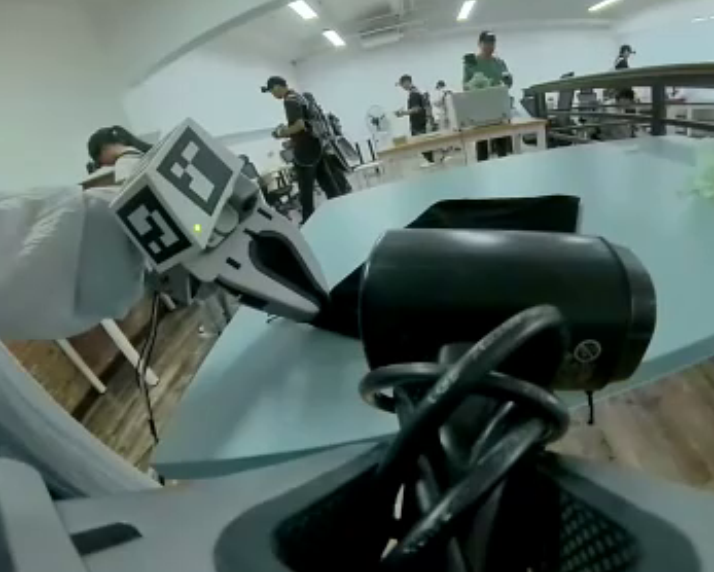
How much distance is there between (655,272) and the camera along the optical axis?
0.639 feet

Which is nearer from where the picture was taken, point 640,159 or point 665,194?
point 665,194

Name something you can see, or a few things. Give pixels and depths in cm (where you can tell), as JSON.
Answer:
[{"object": "hair dryer", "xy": [505, 305], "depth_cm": 10.3}, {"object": "cord", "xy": [453, 400]}]

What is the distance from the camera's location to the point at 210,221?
0.750 ft

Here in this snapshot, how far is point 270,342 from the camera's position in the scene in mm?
331

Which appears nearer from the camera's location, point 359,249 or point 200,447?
point 200,447

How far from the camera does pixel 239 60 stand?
452.3 cm

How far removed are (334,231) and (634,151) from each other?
762 mm

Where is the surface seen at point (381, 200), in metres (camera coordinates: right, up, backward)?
(0.051, 0.195, -0.707)

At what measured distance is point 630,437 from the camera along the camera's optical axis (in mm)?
607

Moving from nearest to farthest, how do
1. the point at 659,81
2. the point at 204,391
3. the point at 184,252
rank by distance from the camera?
the point at 184,252 < the point at 204,391 < the point at 659,81

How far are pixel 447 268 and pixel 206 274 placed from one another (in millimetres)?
204

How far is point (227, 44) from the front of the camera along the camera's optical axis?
164.97 inches

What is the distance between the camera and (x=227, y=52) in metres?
4.23

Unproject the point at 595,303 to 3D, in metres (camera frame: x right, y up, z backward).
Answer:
(0.087, -0.006, -0.092)

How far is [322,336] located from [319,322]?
0.67 inches

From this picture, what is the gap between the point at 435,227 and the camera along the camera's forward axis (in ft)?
1.37

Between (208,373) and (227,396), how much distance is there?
0.06m
